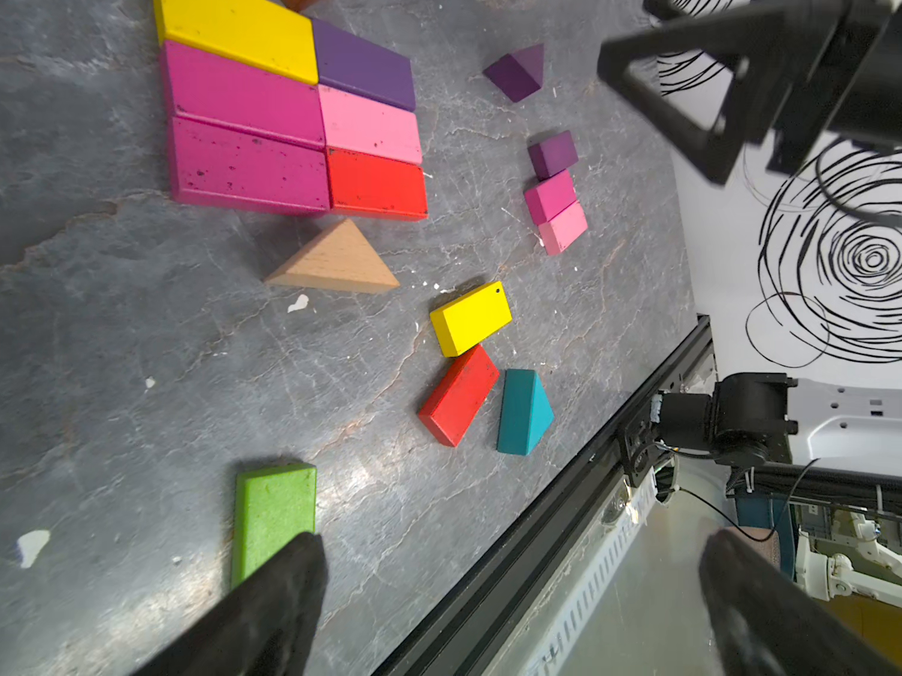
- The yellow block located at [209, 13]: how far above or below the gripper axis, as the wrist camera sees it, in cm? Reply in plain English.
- In the eye-in-hand camera, the up/down gap between the gripper's aim and the yellow block located at [209, 13] is 12.0 centimeters up.
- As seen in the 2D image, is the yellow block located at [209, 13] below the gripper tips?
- No.
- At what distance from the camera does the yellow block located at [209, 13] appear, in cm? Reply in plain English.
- The yellow block located at [209, 13] is at a depth of 16.8 centimeters.
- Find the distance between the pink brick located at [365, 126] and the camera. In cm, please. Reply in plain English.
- The pink brick located at [365, 126] appears at a camera distance of 22.1 centimeters.
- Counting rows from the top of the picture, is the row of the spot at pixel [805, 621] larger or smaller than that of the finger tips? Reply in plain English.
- The row number is larger for the spot at pixel [805, 621].
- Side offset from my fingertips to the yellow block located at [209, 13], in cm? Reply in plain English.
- Measured left/right from the fingertips, the yellow block located at [209, 13] sits 12.6 centimeters left.
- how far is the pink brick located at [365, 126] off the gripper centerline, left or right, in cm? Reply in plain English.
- In the left-right direction, the pink brick located at [365, 126] is displaced from the claw by 8.0 centimeters left.
